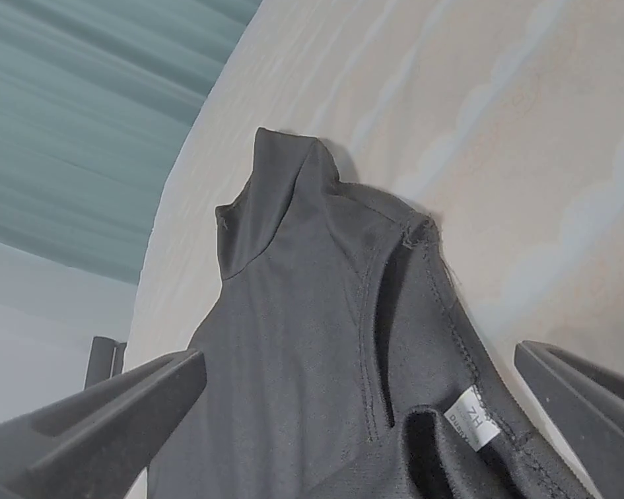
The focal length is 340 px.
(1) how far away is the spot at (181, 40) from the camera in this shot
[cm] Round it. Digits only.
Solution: 129
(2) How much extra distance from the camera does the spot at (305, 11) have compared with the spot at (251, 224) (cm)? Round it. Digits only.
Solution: 13
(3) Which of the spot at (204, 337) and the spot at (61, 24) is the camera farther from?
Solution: spot at (61, 24)
